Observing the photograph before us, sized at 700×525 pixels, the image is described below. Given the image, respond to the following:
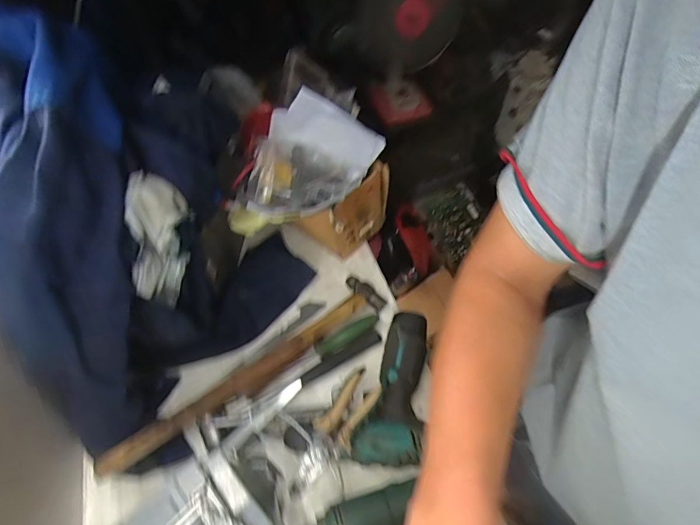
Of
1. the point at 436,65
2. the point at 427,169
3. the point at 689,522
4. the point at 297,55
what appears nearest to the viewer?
the point at 689,522

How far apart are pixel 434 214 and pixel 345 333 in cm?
71.2

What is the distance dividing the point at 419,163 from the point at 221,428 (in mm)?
2031

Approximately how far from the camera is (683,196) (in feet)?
0.69

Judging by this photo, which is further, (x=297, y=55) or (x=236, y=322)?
(x=297, y=55)

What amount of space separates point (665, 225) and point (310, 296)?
1.614 ft

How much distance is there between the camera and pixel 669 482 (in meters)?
0.26

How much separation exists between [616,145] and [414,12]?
5.133 ft

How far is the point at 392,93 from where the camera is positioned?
1.89 metres

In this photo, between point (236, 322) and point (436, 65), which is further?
point (436, 65)

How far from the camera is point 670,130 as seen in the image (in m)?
0.21

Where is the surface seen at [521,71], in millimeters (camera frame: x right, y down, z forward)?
(628, -700, 1483)

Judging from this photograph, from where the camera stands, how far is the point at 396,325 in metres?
0.56

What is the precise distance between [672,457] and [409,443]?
0.891 feet

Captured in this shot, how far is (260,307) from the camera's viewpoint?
60.7cm

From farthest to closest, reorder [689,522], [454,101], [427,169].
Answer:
[427,169] → [454,101] → [689,522]

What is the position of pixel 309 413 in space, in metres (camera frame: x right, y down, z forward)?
(-0.054, 0.200, 0.536)

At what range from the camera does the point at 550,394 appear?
1.321 ft

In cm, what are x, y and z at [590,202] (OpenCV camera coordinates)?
(15.7, -3.9, 26.4)

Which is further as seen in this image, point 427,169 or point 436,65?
point 427,169

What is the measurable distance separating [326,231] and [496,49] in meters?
1.75

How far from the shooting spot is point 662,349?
0.25 metres

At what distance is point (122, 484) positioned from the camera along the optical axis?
490 millimetres
